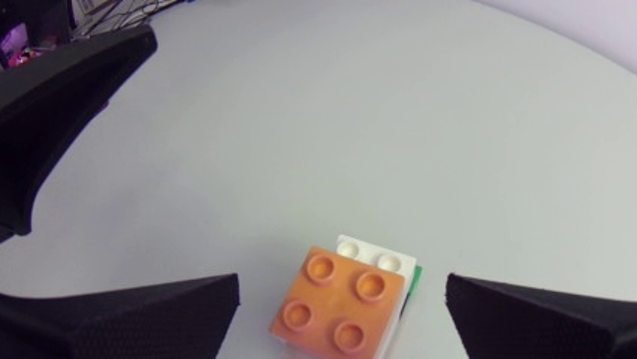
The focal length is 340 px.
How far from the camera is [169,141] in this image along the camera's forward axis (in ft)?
1.18

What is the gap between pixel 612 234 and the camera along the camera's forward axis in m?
0.20

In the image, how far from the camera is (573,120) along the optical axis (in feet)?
0.93

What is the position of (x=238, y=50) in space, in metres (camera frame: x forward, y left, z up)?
(0.465, 0.119, 0.189)

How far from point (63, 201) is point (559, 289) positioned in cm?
51.7

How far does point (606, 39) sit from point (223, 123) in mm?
554

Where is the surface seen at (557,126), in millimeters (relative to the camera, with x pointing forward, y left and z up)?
(280, -239, 57)

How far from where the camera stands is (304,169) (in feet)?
0.97

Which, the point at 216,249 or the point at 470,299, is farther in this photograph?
the point at 216,249

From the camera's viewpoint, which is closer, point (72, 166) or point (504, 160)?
point (504, 160)

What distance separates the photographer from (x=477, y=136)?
0.29 meters

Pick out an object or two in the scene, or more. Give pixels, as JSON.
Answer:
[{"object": "orange brick", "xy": [341, 314]}]

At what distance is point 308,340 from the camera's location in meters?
0.12

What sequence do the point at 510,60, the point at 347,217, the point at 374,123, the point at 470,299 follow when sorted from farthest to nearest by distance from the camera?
1. the point at 510,60
2. the point at 374,123
3. the point at 347,217
4. the point at 470,299

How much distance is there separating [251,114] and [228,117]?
0.093 feet

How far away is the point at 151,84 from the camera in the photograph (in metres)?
0.46

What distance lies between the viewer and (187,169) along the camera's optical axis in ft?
1.06

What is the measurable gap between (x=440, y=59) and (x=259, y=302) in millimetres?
332
